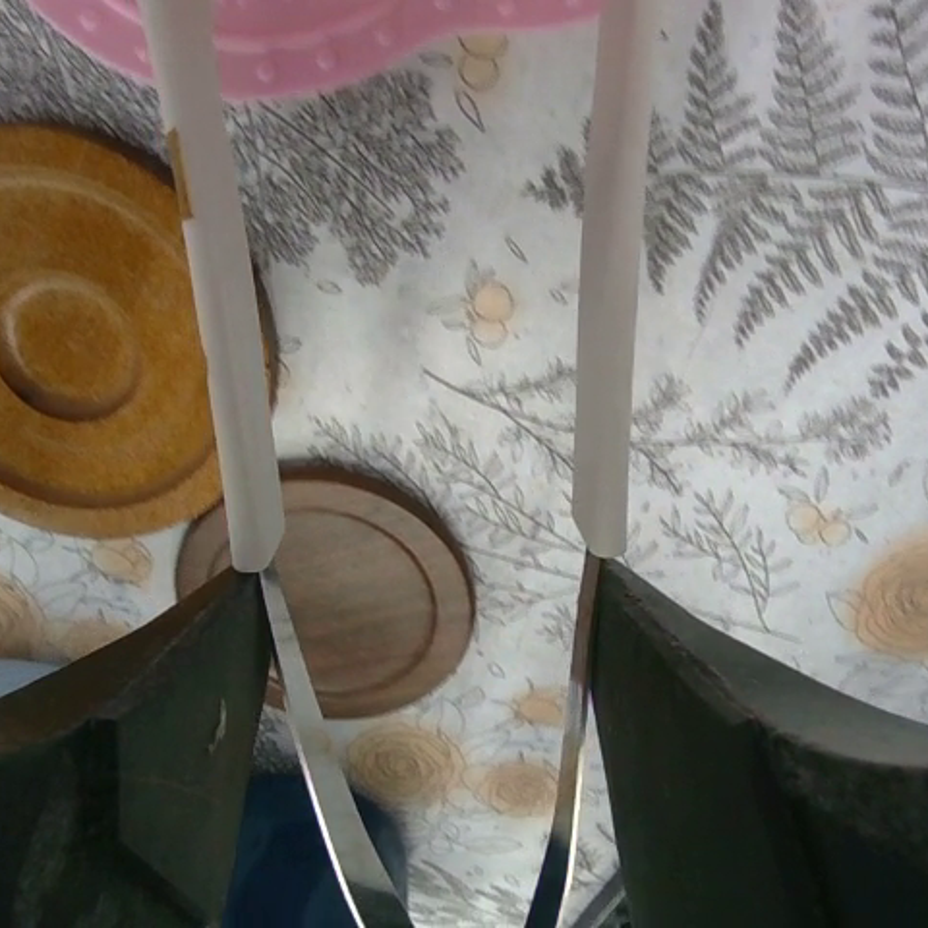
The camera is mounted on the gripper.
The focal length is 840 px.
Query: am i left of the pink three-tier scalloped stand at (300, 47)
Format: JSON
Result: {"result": false}
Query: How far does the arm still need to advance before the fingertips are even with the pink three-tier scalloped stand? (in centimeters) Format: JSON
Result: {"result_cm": 9.2}
